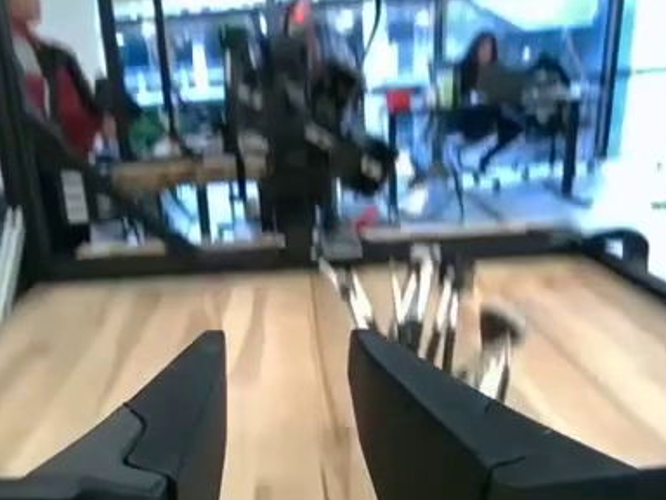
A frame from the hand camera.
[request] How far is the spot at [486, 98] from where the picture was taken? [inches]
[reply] roughly 178.6 inches
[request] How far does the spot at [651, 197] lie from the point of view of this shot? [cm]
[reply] roughly 448.6 centimeters
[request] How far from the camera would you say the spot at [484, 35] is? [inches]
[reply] roughly 179.1 inches
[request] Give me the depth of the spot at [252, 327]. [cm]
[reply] roughly 59.0 centimeters
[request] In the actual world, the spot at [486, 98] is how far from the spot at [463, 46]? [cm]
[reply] roughly 44.5 centimeters
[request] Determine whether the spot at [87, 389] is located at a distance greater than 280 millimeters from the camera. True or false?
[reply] true
